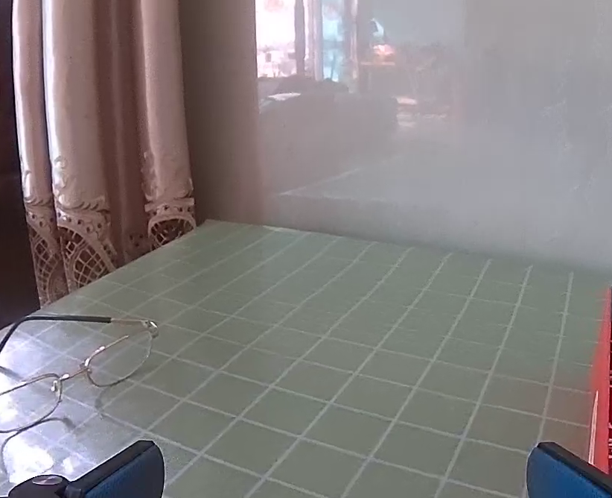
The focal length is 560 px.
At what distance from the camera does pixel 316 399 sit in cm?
29.1

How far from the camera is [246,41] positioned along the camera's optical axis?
0.607m

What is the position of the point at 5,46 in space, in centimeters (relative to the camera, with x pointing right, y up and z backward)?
(-40.7, 28.2, -64.2)

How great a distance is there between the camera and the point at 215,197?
2.266 feet

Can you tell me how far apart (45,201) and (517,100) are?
51.8 cm

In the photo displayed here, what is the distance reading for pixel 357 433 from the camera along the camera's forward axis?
26.3 centimetres

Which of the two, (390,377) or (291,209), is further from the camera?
(291,209)

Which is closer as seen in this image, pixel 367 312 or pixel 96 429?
pixel 96 429

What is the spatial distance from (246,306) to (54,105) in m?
0.342

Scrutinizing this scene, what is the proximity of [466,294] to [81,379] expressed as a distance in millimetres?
282

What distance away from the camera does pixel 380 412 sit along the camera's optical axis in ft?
0.914

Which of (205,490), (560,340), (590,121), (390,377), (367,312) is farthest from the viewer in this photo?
(590,121)

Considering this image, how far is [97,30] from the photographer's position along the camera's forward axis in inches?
22.39

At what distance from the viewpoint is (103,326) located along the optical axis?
38.2 centimetres

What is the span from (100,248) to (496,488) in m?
0.517

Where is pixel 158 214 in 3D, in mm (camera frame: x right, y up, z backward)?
(-172, 42, -634)

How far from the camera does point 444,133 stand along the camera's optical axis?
52.7 centimetres
